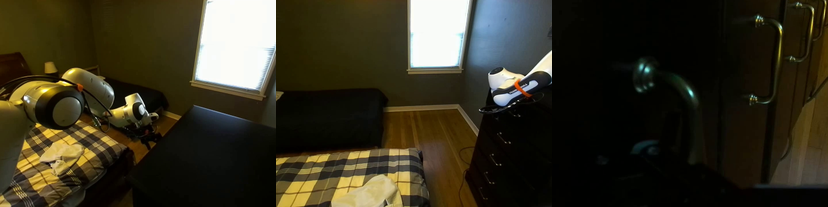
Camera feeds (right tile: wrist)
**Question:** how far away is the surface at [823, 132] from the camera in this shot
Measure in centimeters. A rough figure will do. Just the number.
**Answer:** 123

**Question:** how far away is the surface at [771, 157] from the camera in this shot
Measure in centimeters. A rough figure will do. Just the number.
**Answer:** 54

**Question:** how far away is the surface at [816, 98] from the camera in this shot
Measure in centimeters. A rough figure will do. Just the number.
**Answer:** 119

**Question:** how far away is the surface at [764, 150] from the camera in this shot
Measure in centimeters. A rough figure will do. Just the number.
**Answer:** 49

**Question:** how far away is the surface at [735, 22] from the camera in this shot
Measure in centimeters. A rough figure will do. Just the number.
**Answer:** 27

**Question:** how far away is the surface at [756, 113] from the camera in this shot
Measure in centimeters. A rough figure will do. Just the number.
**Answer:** 40

